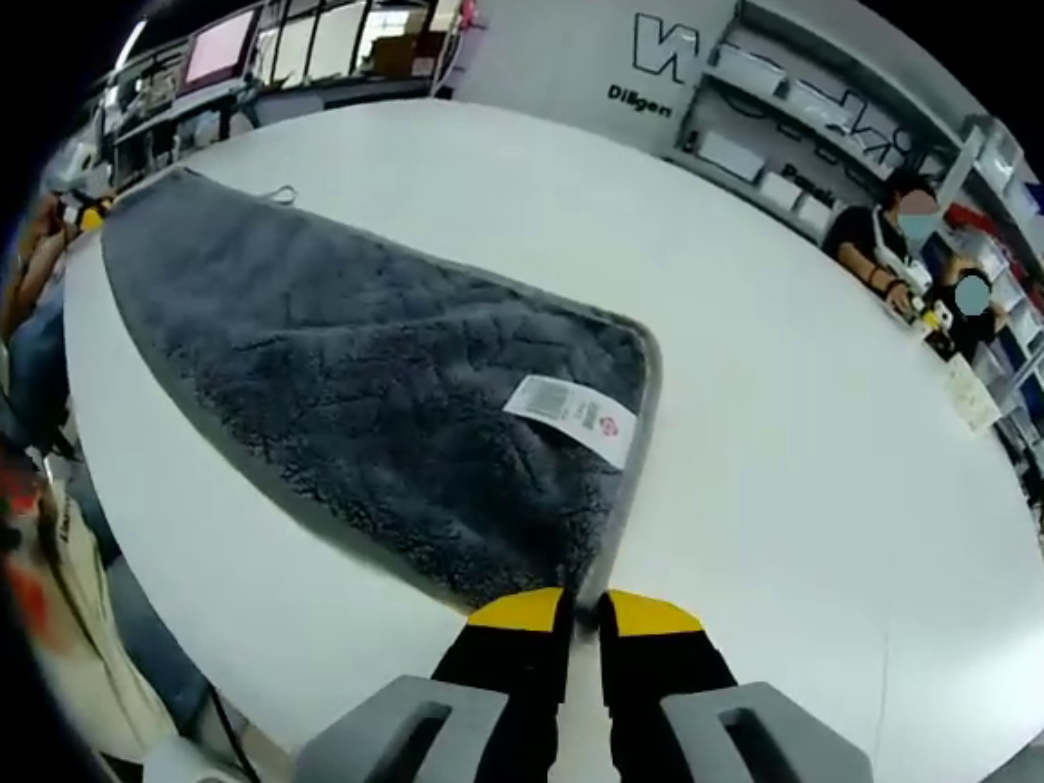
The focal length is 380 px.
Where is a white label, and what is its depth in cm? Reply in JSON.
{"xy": [577, 408], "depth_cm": 15.1}
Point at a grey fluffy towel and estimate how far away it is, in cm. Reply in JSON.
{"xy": [350, 363], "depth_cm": 13.4}
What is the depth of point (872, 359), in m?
0.40
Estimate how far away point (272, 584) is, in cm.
8.9
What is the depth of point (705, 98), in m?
1.74
